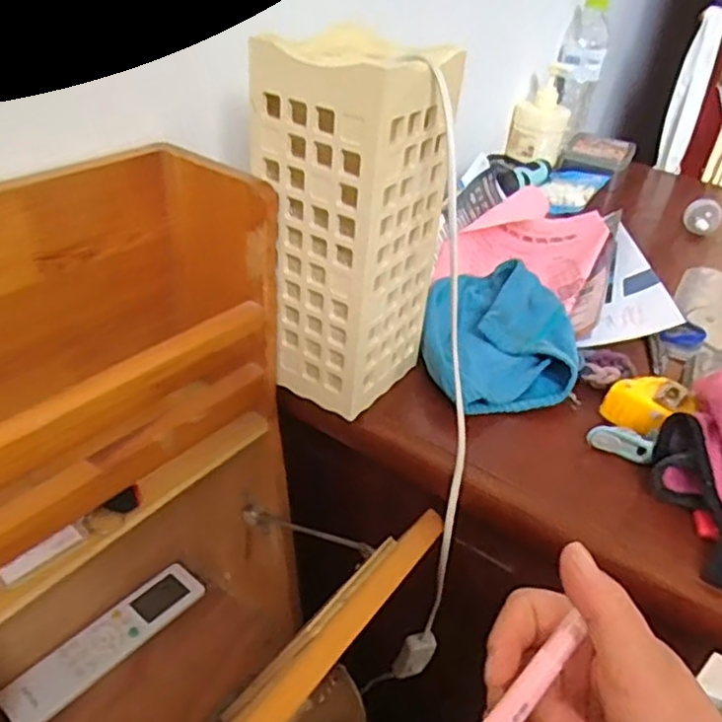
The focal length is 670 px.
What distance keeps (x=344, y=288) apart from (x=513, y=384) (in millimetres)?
177

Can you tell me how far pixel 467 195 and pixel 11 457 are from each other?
0.533m

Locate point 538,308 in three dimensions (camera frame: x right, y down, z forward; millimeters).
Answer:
(157, -47, 593)

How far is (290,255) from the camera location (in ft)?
1.525

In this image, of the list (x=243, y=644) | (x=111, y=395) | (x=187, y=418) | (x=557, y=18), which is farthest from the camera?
(x=557, y=18)

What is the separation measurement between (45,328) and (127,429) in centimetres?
10.9

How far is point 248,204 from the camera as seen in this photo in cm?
43.6

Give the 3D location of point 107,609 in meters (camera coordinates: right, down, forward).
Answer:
(-0.246, 0.240, 0.648)

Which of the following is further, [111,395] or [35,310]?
[35,310]

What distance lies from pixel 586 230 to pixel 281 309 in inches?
16.76

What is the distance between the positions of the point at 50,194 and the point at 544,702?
0.393 metres

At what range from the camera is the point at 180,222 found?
0.488 meters

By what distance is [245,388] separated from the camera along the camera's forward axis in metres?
0.504

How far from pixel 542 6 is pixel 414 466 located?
72.3 centimetres

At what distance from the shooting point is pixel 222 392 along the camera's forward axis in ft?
1.590

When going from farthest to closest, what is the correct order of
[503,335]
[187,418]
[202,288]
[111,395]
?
[503,335], [202,288], [187,418], [111,395]

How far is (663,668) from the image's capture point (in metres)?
0.257

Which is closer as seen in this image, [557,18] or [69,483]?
[69,483]

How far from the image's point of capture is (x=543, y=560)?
487 mm

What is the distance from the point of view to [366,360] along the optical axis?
0.488 meters

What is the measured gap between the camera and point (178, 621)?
0.664 meters

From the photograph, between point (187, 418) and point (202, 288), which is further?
point (202, 288)

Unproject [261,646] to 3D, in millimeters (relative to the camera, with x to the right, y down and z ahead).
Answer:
(-97, 279, 653)
